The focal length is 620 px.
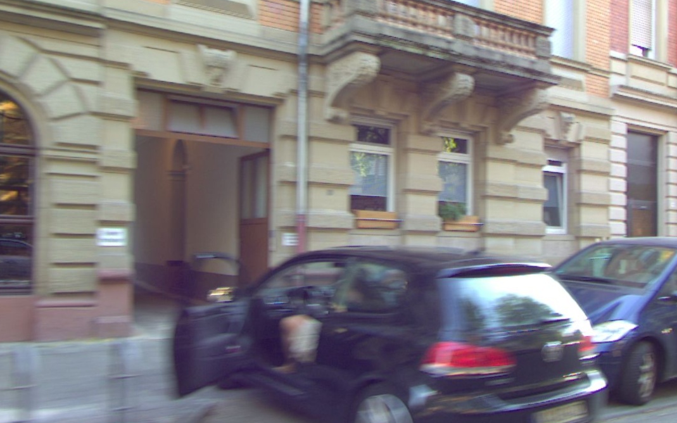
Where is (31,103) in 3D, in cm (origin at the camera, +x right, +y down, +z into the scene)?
(-401, -135, 817)

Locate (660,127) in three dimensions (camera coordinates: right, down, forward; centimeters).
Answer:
(794, -198, 1549)

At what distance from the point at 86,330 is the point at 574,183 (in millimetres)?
10421

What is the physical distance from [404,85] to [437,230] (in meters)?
2.59

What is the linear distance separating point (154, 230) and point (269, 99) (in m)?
7.52

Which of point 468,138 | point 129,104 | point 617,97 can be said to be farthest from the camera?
point 617,97

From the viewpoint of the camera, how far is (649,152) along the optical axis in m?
15.4

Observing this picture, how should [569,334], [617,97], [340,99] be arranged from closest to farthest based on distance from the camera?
[569,334]
[340,99]
[617,97]

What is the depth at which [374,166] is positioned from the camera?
11.2 metres

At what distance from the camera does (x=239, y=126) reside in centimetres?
1003

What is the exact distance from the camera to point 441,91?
10.5 meters

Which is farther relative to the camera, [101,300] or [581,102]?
[581,102]

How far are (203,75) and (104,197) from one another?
223cm

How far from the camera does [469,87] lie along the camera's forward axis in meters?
11.9

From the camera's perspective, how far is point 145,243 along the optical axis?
665 inches

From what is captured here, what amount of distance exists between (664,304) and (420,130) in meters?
5.70

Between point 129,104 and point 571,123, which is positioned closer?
point 129,104

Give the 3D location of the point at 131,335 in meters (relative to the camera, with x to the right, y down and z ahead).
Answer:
(-2.79, 1.61, 8.33)

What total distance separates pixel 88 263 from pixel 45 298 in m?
0.69

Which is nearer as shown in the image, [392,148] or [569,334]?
[569,334]

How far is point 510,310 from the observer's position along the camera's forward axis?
4697 mm

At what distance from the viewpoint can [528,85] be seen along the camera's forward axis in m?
11.4

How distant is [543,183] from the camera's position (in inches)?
558
